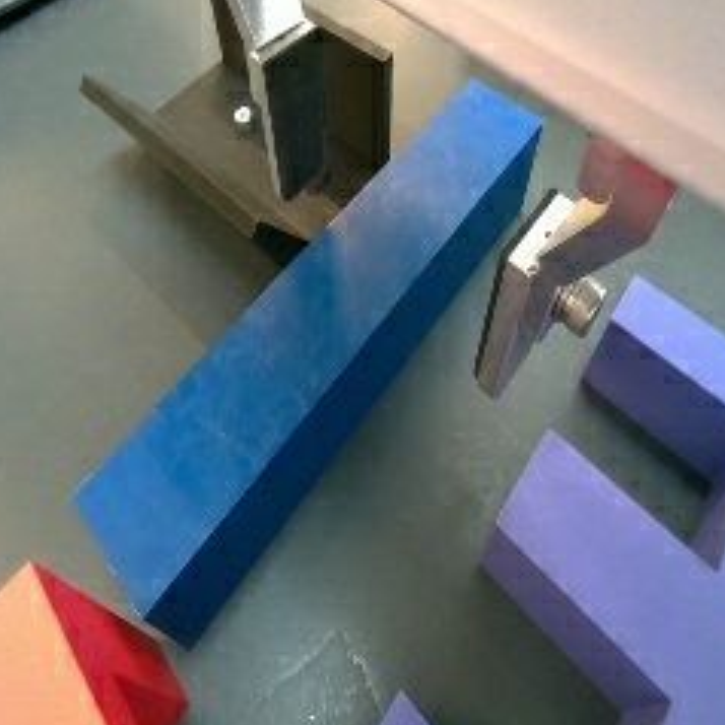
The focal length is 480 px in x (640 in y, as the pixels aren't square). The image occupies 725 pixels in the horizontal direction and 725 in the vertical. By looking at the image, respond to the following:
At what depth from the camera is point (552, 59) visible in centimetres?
6.4

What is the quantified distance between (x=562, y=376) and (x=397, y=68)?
17.3 cm

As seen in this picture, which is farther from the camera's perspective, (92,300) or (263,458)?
(92,300)

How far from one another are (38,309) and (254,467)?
142 mm

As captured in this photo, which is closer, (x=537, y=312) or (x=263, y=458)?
(x=537, y=312)

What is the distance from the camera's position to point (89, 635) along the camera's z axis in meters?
0.10

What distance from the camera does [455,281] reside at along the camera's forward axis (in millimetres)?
199

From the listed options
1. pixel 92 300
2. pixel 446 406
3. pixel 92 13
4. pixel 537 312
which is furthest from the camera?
pixel 92 13

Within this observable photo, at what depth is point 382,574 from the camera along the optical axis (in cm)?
16.0

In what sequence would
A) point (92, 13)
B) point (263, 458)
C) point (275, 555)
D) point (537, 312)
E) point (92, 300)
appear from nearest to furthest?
point (537, 312)
point (263, 458)
point (275, 555)
point (92, 300)
point (92, 13)

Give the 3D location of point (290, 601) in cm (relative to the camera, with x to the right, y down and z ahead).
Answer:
(-2.4, 5.9, 15.7)

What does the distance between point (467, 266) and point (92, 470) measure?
16.1 centimetres

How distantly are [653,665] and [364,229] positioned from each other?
0.13 metres

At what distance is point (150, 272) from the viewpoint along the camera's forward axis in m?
0.22

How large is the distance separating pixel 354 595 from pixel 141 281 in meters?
0.14

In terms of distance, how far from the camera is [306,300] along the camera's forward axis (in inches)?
6.37

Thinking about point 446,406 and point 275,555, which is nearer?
point 275,555

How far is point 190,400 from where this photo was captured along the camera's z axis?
0.15 meters

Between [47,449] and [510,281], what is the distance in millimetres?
177

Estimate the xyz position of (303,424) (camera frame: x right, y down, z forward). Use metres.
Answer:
(-0.018, 0.014, 0.145)

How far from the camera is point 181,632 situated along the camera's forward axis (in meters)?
0.14

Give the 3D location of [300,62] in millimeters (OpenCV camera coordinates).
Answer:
(-21, -75, 156)

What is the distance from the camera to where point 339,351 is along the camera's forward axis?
0.15 meters
